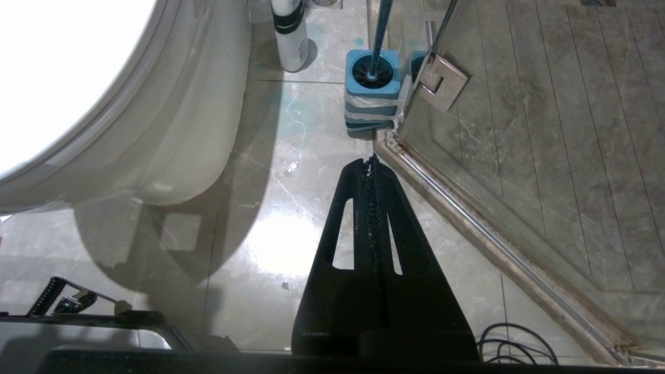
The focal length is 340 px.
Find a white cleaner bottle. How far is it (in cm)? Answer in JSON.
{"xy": [290, 34], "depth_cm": 70.1}
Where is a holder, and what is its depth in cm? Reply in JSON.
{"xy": [372, 82], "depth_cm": 62.6}
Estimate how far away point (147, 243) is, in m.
0.67
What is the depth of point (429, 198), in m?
0.69
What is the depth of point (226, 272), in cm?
65.0
